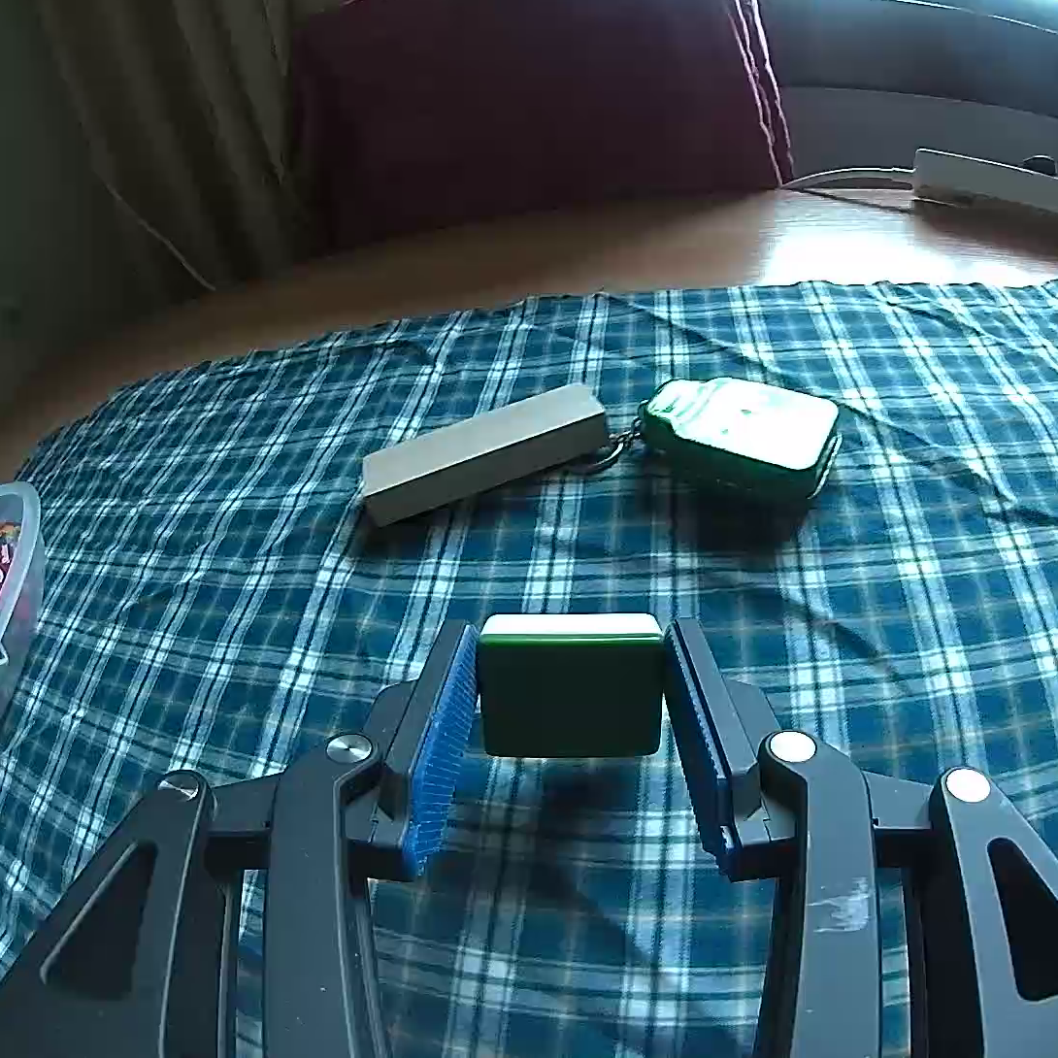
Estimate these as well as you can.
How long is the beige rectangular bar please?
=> 9.0 cm.
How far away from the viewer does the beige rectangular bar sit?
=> 20.2 cm, roughly.
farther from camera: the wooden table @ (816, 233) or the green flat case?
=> I'd go with the wooden table.
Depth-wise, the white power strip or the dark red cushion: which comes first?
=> The white power strip is the nearer one.
